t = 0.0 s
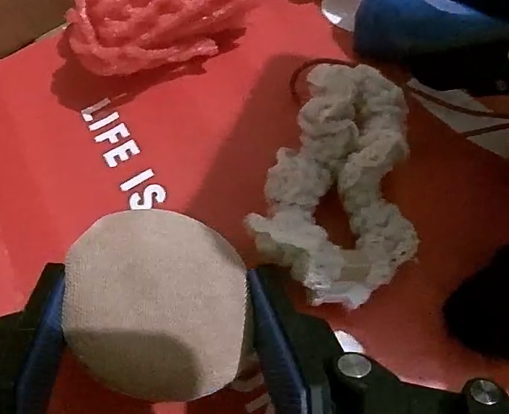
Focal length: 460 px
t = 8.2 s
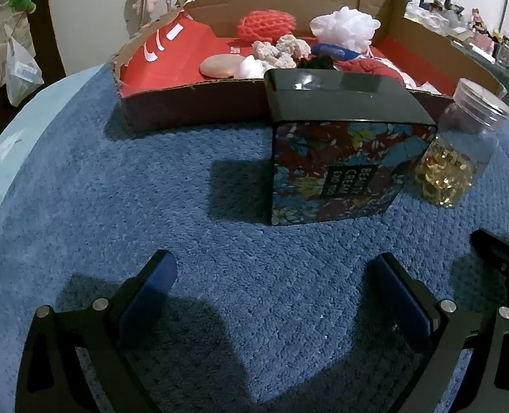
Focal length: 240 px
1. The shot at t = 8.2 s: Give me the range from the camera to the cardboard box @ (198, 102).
The camera is separated from the cardboard box @ (198, 102) by 143 millimeters.
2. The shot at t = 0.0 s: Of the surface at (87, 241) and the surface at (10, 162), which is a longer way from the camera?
Between the surface at (87, 241) and the surface at (10, 162), the object deeper in the scene is the surface at (10, 162).
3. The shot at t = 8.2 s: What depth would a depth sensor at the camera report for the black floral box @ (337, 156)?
Along the camera's viewing axis, the black floral box @ (337, 156) is 81 millimeters out.
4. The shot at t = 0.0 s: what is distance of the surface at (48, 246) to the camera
Seen from the camera, the surface at (48, 246) lies at a depth of 141 millimeters.
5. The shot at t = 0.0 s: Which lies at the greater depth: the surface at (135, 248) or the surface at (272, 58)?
Seen from the camera, of the surface at (135, 248) and the surface at (272, 58) the further one is the surface at (272, 58).
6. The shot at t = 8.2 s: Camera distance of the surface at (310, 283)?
By my estimate, the surface at (310, 283) is 102 millimeters from the camera.
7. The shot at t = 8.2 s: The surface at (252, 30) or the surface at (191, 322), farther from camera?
Seen from the camera, of the surface at (252, 30) and the surface at (191, 322) the further one is the surface at (252, 30).
